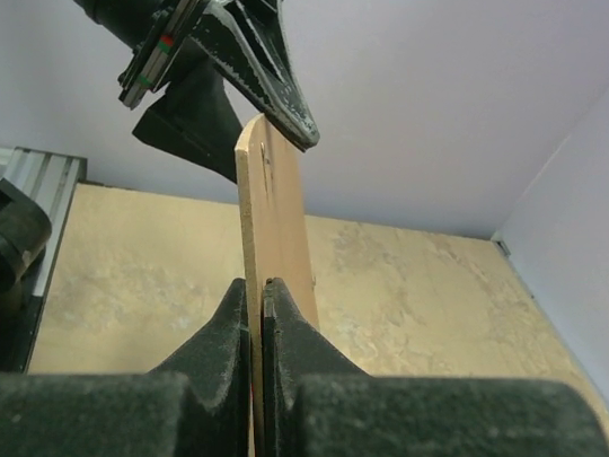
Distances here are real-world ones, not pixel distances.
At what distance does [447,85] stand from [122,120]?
0.467 m

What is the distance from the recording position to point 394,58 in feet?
2.242

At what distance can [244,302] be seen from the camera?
11.7 cm

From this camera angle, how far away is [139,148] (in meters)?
0.705

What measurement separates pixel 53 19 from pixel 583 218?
796 millimetres

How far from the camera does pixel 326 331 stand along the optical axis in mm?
606

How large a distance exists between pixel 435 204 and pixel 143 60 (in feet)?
2.313

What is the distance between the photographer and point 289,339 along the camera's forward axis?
0.310 ft

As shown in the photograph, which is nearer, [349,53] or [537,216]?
[349,53]

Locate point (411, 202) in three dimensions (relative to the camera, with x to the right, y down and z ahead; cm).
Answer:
(18.1, -4.4, 86.1)

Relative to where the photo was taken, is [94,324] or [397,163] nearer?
[94,324]

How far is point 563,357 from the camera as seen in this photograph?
72.0cm

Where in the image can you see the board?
(277, 218)

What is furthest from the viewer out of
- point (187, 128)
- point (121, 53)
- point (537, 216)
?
point (537, 216)

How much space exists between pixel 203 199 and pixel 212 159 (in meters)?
0.525

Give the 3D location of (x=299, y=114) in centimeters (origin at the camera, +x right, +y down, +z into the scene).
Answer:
(-0.3, -5.7, 24.7)

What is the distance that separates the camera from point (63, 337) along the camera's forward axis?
18.90 inches

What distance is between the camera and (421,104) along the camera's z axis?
74.1cm
